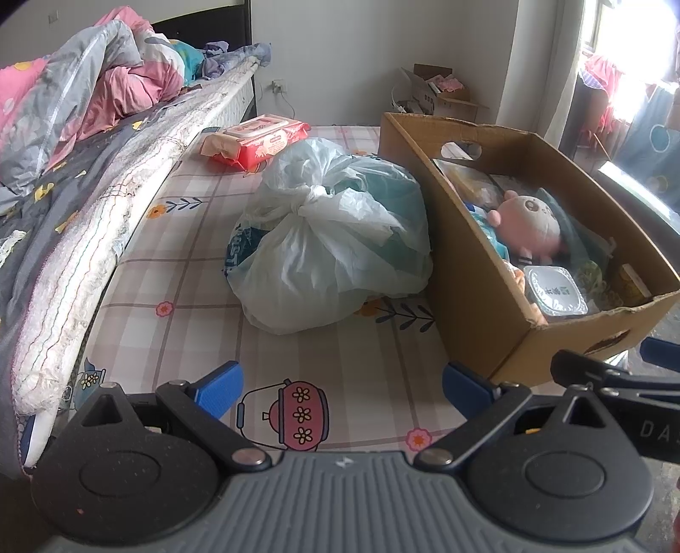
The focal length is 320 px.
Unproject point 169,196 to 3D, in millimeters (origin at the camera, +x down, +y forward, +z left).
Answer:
(-151, 447, 282)

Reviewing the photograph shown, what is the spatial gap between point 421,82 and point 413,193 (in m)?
1.76

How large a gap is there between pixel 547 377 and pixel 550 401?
21.3 centimetres

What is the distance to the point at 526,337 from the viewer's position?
174 mm

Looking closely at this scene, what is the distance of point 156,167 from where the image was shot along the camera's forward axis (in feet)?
1.46

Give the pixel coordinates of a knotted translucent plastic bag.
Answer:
(332,238)

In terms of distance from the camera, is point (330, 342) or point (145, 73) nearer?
point (330, 342)

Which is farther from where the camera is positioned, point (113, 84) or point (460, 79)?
point (460, 79)

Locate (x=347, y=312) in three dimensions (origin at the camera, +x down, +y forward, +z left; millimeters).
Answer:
(21, 289, -4)

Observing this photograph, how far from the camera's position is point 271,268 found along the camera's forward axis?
10.73 inches

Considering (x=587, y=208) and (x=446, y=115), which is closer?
(x=587, y=208)

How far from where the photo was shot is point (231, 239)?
36.7 centimetres

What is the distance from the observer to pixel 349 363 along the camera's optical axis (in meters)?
0.28

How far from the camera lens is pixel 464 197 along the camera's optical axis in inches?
17.06

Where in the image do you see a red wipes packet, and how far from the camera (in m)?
(259, 143), 0.505 m

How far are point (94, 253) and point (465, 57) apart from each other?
7.020 ft

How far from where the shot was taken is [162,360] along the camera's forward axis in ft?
0.88

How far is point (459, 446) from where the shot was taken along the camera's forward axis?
62 mm

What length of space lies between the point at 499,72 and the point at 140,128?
1672mm
